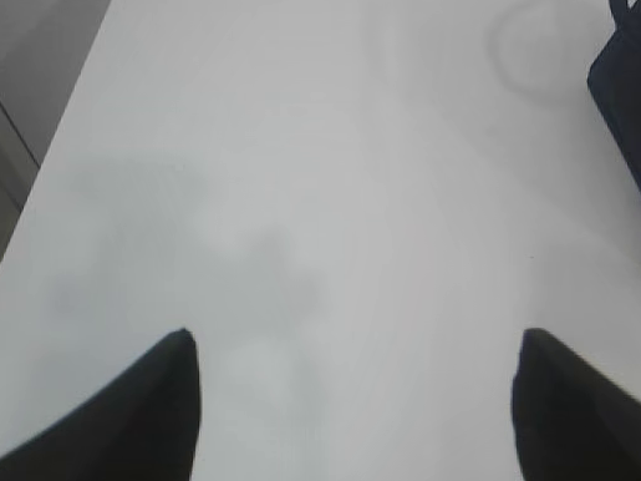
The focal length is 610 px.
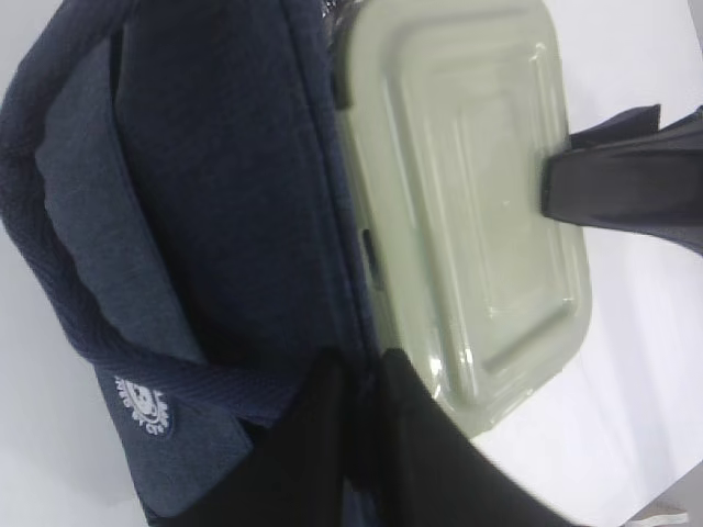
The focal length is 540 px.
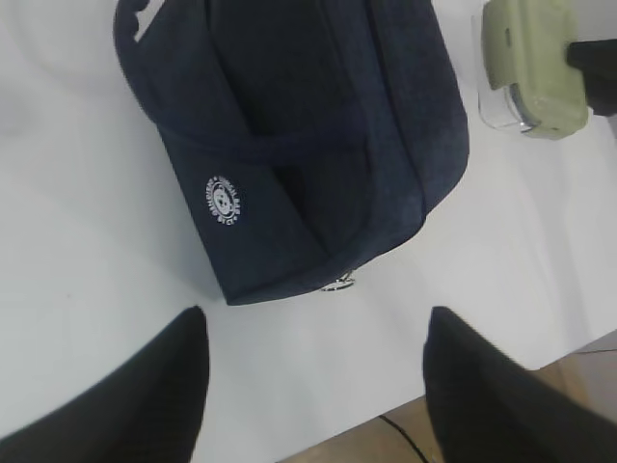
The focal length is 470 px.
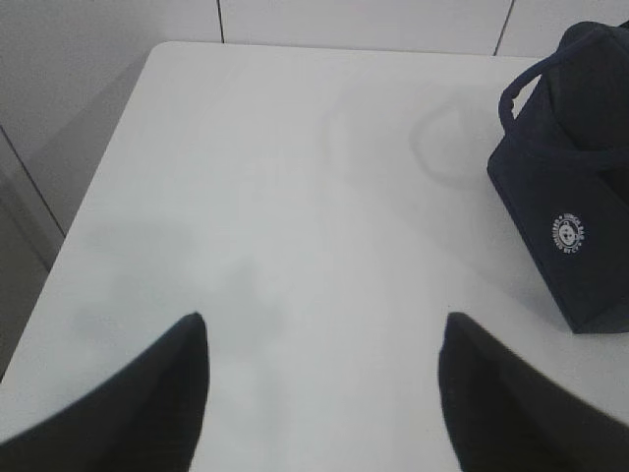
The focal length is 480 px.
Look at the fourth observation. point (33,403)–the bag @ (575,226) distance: 38 centimetres
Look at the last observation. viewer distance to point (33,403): 30 centimetres
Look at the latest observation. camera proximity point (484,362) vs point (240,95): point (484,362)
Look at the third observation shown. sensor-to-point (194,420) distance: 11 centimetres
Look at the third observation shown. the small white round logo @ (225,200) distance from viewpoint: 22 centimetres
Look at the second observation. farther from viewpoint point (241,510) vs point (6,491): point (6,491)
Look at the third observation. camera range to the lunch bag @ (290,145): 16 centimetres
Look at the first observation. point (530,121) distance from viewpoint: 43 centimetres
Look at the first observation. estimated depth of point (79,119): 42 centimetres
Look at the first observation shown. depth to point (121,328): 33 centimetres
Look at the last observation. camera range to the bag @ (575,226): 34 centimetres
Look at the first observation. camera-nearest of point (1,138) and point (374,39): point (374,39)
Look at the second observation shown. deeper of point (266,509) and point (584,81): point (584,81)
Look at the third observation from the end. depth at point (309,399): 9 centimetres
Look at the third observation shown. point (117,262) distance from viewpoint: 25 centimetres
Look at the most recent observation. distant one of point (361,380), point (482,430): point (361,380)
